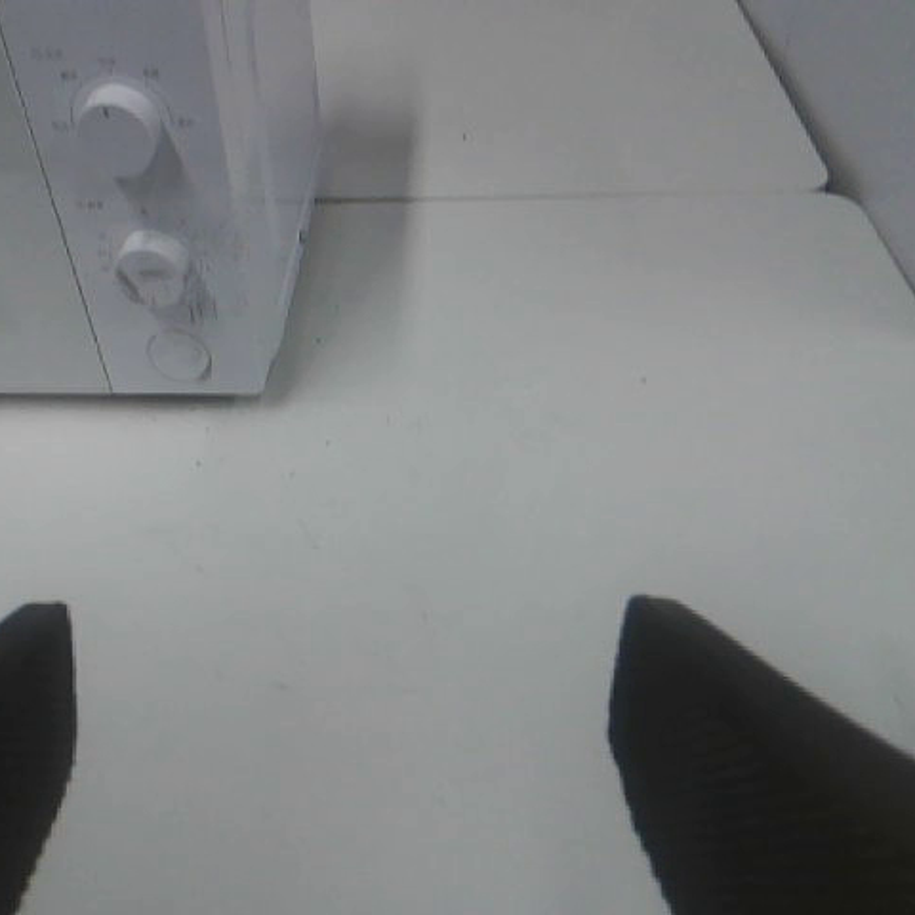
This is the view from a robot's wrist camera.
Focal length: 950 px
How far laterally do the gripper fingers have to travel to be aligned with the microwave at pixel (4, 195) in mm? 159 mm left
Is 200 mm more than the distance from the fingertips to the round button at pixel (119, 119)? no
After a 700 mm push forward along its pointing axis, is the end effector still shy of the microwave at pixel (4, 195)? no
